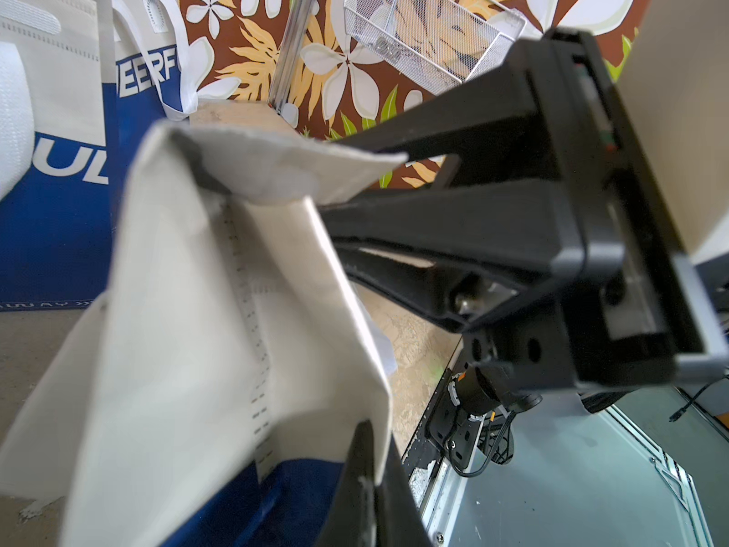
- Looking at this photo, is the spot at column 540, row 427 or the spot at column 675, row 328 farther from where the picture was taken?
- the spot at column 540, row 427
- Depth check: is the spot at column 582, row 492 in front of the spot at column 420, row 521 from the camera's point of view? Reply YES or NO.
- NO
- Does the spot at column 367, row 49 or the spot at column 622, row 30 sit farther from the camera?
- the spot at column 367, row 49
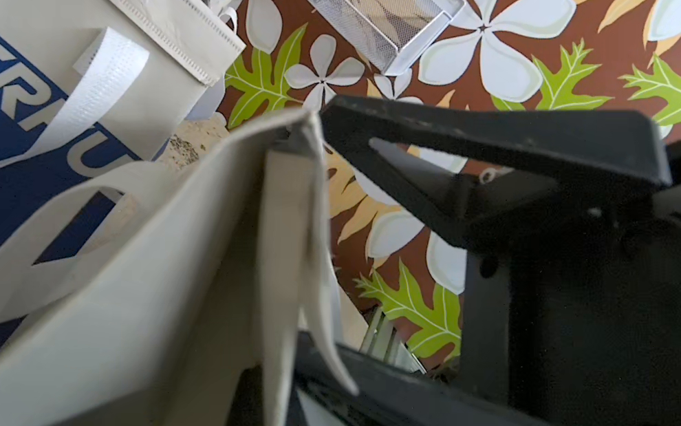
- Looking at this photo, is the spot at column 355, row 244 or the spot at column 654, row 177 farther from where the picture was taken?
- the spot at column 355, row 244
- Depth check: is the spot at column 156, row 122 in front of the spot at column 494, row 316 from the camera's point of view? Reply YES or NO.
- NO
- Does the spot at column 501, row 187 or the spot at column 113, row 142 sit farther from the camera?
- the spot at column 113, row 142
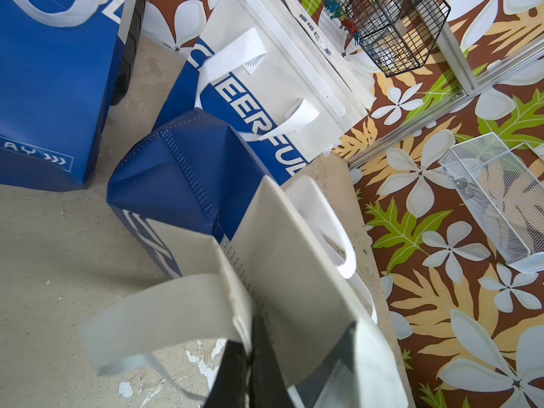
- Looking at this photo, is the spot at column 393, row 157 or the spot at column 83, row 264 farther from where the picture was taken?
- the spot at column 393, row 157
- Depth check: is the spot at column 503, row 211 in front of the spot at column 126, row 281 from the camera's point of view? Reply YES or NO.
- NO
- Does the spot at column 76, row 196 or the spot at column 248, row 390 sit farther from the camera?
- the spot at column 76, row 196
